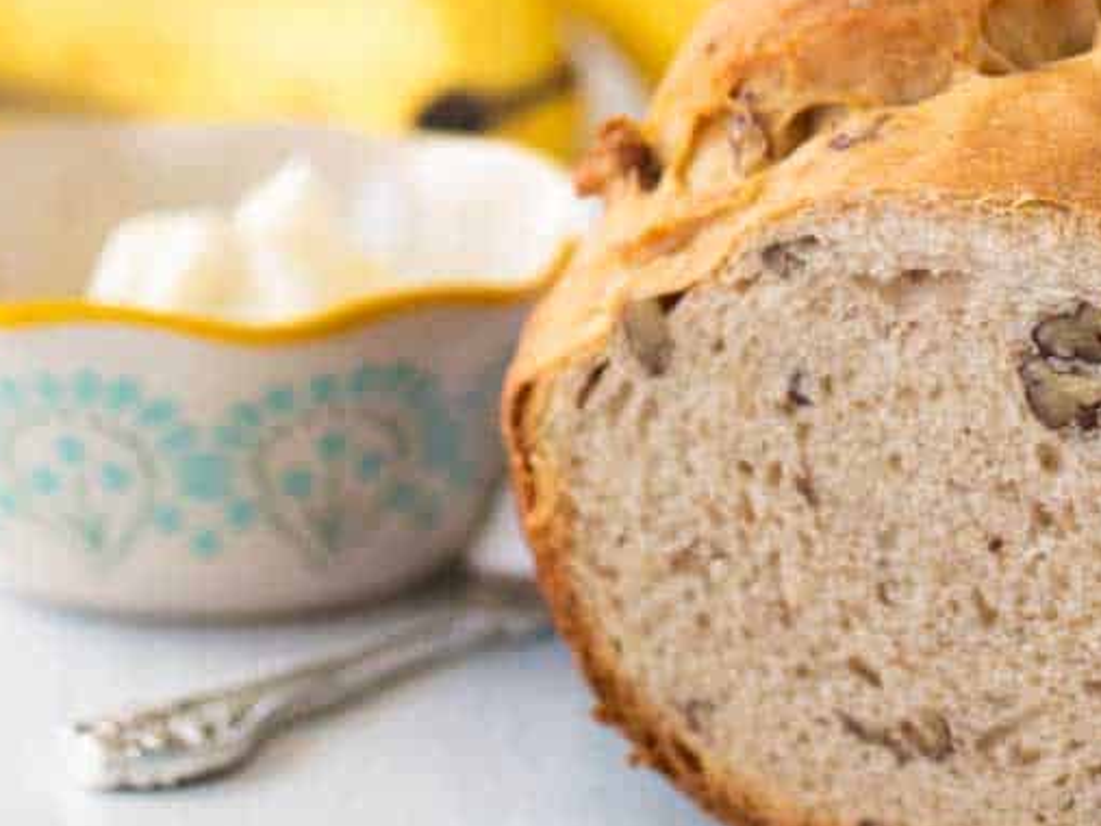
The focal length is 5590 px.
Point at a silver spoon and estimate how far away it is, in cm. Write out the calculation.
Pixel: (294, 692)
Endpoints: (74, 774), (537, 592)
Size in pixels = sqrt((537 - 74)**2 + (774 - 592)**2) = 497 px
True size ~ 5.5 cm
Depth = focal length * true size / size in pixels = 5590 * 5.5 / 497 = 61.9 cm
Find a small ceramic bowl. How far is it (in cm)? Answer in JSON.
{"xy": [183, 394], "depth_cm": 61.7}
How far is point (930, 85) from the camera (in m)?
0.570
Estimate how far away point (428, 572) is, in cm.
64.1
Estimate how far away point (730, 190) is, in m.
0.568
